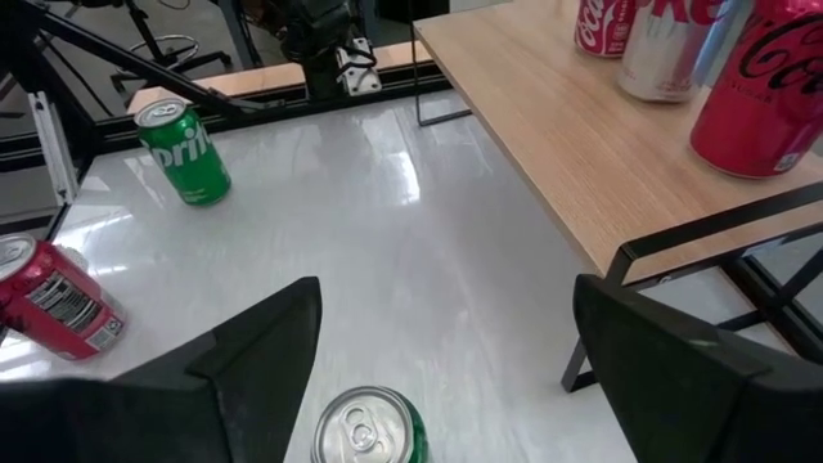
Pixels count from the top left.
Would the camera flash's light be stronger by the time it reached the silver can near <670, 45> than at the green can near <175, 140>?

yes

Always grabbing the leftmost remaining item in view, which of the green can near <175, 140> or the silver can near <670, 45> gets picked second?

the silver can

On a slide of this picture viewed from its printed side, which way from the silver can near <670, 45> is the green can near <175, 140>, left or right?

left

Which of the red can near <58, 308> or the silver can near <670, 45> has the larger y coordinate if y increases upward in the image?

the silver can

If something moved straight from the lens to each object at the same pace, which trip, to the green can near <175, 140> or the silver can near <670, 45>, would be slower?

the green can

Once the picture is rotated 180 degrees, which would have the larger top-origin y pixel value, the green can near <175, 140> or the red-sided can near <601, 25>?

the red-sided can

